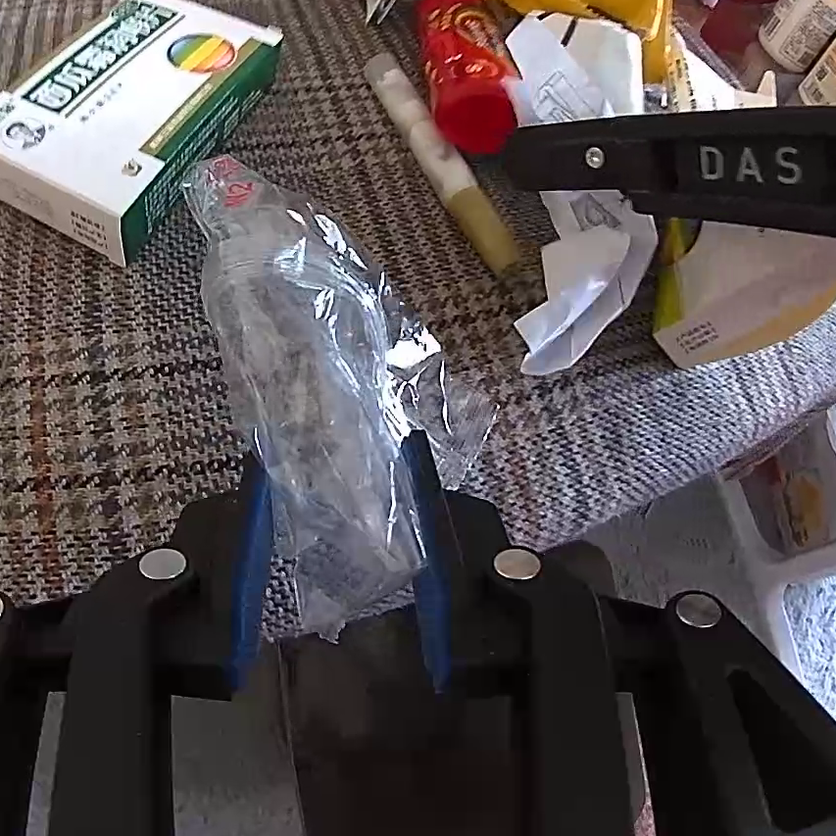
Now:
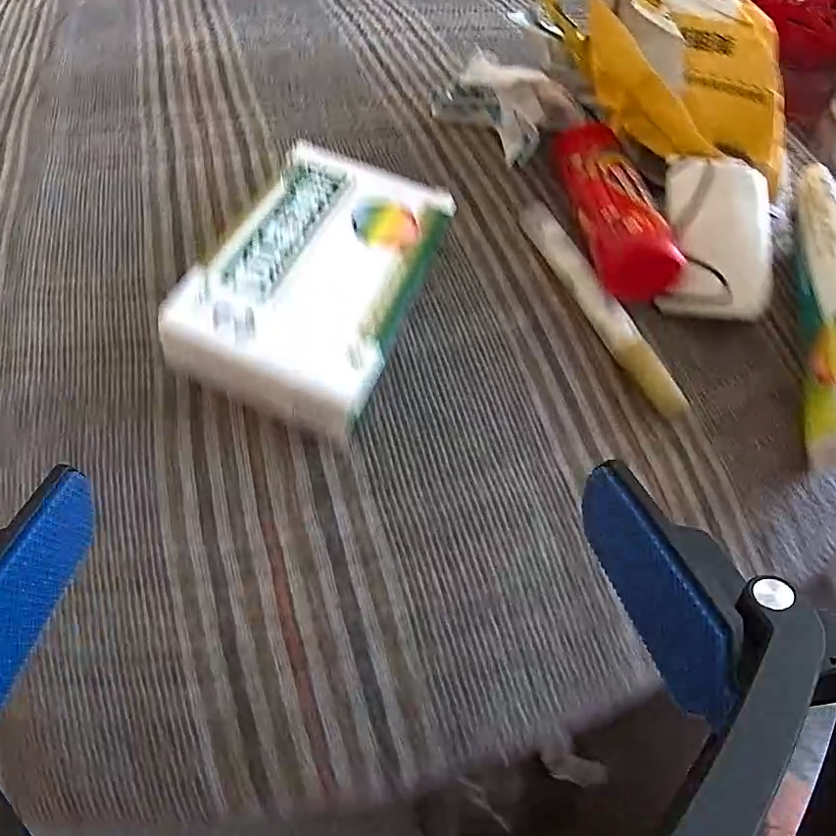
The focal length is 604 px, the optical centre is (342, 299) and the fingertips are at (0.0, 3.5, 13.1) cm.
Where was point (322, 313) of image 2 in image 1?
[112, 133]
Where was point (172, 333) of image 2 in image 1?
out of view
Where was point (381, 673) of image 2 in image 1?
[126, 501]
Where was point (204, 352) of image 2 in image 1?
out of view
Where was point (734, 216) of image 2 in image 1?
[599, 76]
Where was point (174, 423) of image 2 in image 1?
out of view
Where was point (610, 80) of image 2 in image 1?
out of view
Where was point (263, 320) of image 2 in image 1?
[51, 137]
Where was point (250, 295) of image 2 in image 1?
[46, 115]
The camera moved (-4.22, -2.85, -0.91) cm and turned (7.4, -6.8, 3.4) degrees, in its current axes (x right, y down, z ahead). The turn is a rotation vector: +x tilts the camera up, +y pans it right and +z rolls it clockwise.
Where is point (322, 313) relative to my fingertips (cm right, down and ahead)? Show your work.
In image 1: (112, 133)
Lens distortion: too large to triangulate
Depth by eye ≈ 18.0 cm
Right of the camera = (x - centre x) * depth / focal length = (322 - 342) * 18.0 / 604 = -0.6 cm
Down from the camera = (y - centre y) * depth / focal length = (313 - 299) * 18.0 / 604 = 0.4 cm
From the fingertips = (right, down, depth) - fingertips = (-0.6, 0.4, 18.0) - (0.0, 3.5, 13.1) = (-0.6, -3.1, 4.9) cm
Would the fingertips close on that exact spot? no
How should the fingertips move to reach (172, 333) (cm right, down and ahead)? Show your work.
In image 1: out of view, so can't triangulate
Depth by eye ≈ 17.2 cm
Right of the camera ≈ -5.0 cm
Down from the camera ≈ 1.0 cm
From the fingertips = (right, down, depth) - fingertips = (-5.0, 1.0, 17.2) - (0.0, 3.5, 13.1) = (-5.0, -2.5, 4.1) cm
Would the fingertips close on that exact spot? no
